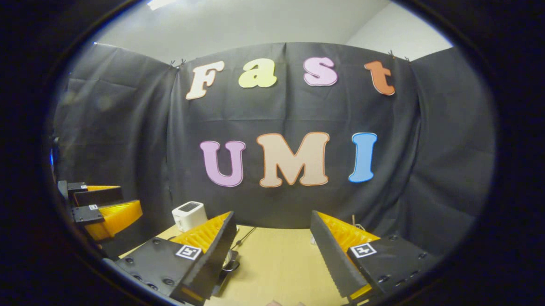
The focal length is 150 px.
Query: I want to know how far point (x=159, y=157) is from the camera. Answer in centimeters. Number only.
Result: 79.4
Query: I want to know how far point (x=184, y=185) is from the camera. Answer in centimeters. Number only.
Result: 86.6
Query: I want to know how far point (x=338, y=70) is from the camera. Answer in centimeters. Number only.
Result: 69.5
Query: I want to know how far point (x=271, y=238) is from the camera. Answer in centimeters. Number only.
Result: 71.1
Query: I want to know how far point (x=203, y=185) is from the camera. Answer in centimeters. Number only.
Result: 84.4
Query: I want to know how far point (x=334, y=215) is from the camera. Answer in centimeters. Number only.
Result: 76.2
